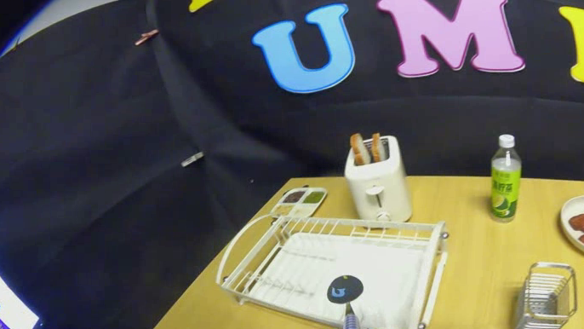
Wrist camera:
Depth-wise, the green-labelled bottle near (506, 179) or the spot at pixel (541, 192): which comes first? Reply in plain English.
In the comparison between the green-labelled bottle near (506, 179) and the spot at pixel (541, 192), the closer to the camera is the green-labelled bottle near (506, 179).
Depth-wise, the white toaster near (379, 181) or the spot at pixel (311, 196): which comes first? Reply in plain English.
In the comparison between the white toaster near (379, 181) and the spot at pixel (311, 196), the closer to the camera is the white toaster near (379, 181).
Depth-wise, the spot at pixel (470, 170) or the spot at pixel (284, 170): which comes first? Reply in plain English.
In the comparison between the spot at pixel (470, 170) and the spot at pixel (284, 170), the closer to the camera is the spot at pixel (470, 170).
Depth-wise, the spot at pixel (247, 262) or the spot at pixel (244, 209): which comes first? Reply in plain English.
In the comparison between the spot at pixel (247, 262) and the spot at pixel (244, 209), the closer to the camera is the spot at pixel (247, 262).
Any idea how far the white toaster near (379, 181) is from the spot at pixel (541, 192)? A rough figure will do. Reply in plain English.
The white toaster near (379, 181) and the spot at pixel (541, 192) are 44 cm apart.
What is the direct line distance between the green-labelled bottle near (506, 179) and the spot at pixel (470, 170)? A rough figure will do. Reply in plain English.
The real-world distance between the green-labelled bottle near (506, 179) and the spot at pixel (470, 170) is approximately 33 cm.
